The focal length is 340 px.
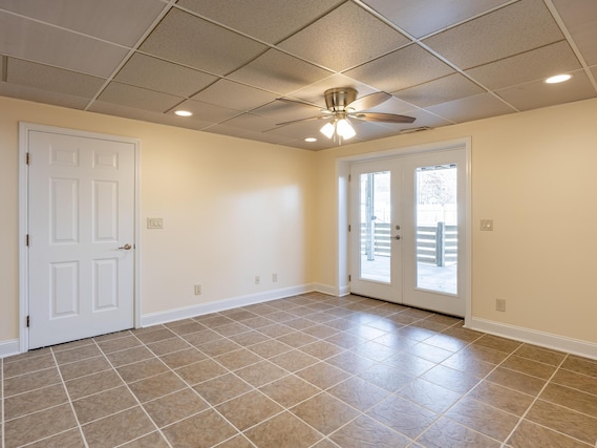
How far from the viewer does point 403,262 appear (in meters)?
4.92

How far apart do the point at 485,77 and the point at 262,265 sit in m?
3.67

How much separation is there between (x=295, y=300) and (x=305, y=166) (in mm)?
2228

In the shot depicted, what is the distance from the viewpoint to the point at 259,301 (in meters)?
5.08

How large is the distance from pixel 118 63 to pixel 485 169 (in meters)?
3.76

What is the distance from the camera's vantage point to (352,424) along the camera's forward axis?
7.11 feet

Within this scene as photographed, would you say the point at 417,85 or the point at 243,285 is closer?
the point at 417,85

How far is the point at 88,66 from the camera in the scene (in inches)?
98.0

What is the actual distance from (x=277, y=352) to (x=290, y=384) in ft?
2.09

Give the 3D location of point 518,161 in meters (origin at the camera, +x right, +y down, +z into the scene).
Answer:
(2.35, -0.67, 3.63)

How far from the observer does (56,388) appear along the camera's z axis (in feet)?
8.47

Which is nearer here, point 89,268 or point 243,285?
point 89,268

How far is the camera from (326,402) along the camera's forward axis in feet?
7.94

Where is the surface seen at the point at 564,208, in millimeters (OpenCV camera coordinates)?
(2612, -154, 3339)

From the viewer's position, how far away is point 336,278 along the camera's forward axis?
5.53 metres

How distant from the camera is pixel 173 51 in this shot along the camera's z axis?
228cm

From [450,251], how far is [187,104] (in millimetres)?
3605

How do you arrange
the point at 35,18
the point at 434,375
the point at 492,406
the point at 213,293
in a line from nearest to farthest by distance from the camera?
the point at 35,18, the point at 492,406, the point at 434,375, the point at 213,293

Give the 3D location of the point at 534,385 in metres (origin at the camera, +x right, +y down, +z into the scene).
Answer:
(1.85, 1.26, 2.66)

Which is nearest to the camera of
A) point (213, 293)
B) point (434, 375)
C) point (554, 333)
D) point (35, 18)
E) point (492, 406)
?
point (35, 18)

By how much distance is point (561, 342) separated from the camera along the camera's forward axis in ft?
11.0

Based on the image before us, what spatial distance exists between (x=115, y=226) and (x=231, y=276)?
165cm

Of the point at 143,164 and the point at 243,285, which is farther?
the point at 243,285
